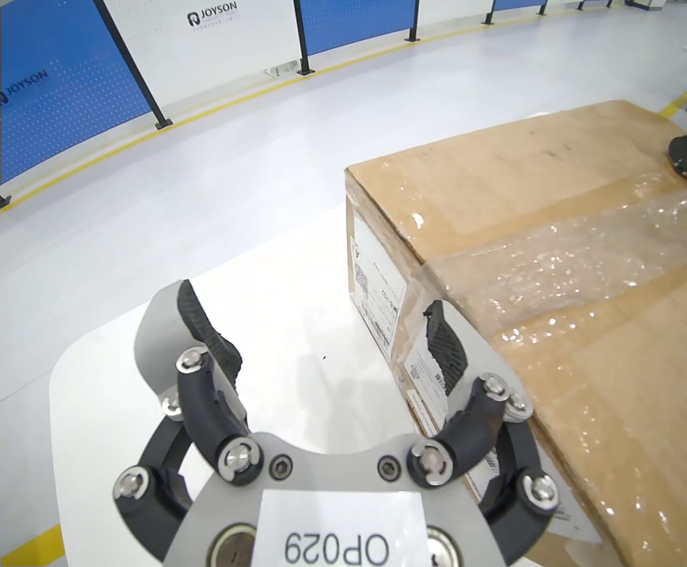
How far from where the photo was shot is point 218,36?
1.908 m

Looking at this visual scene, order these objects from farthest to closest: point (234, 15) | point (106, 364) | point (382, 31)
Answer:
point (382, 31) > point (234, 15) > point (106, 364)

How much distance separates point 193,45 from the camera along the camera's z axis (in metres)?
1.865

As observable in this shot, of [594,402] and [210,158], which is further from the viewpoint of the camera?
[210,158]

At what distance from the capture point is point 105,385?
0.882ft

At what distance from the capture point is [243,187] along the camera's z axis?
1.518 meters

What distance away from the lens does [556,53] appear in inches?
88.50

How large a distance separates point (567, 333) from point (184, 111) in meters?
2.955

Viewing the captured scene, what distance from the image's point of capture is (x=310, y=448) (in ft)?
0.759

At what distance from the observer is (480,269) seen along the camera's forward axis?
122 millimetres

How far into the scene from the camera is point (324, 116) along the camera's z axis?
6.199 ft

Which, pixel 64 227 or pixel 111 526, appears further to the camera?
pixel 64 227

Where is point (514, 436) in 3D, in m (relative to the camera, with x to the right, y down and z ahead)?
(0.053, 0.043, 0.071)

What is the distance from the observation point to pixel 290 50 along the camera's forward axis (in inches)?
88.47

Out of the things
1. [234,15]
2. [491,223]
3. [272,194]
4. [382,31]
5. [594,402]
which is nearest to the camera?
[594,402]

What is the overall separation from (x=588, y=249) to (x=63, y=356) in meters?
0.500

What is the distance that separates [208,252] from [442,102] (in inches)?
77.29

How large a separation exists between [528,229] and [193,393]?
0.561ft

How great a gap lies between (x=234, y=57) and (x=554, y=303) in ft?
9.669

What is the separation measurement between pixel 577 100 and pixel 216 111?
288.1 cm

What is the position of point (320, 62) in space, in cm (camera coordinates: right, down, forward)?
(-13.2, -224.4, 243.4)

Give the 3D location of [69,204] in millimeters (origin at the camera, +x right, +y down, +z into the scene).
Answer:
(-1819, -588, 1642)

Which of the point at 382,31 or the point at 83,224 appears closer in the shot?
the point at 83,224
